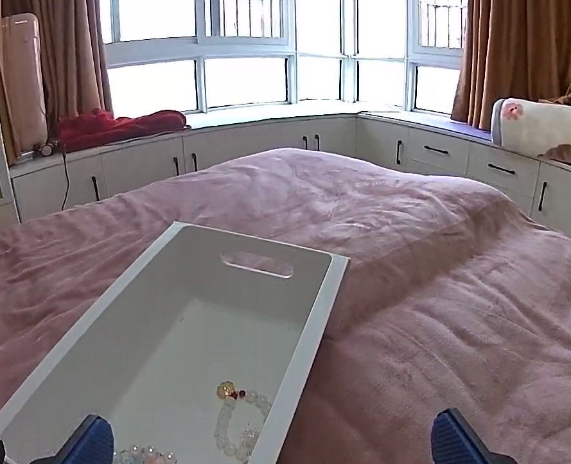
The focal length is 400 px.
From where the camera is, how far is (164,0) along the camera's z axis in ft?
6.203

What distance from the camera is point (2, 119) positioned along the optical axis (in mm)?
1140

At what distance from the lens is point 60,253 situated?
684 mm

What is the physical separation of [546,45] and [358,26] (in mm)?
1472

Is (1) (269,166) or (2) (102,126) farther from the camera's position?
(2) (102,126)

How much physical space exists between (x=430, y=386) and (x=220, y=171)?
897 mm

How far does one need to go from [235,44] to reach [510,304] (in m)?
2.248

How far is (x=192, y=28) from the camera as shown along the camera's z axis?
2058 mm

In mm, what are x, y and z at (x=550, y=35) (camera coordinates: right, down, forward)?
(1378, -1116, 1558)

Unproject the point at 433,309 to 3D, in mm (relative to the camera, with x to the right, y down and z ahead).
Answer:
(181, 89, 449)

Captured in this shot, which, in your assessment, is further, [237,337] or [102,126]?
[102,126]

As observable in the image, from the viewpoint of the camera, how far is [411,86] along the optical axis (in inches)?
97.67

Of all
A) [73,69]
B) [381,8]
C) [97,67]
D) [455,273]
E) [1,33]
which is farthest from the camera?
[381,8]

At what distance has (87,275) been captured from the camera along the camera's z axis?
591 millimetres

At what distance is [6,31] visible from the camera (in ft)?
3.599

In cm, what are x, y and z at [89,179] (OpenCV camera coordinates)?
(-73.3, -22.3, 136.1)

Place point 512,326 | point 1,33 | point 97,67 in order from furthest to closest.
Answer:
point 97,67, point 1,33, point 512,326

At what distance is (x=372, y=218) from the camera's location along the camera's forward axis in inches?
24.69

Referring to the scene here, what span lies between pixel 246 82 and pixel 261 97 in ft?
0.509

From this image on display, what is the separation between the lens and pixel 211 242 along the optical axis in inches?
15.88

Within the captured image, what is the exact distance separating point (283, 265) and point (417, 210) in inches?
12.78

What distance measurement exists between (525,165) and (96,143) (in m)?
1.766

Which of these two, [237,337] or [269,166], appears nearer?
[237,337]
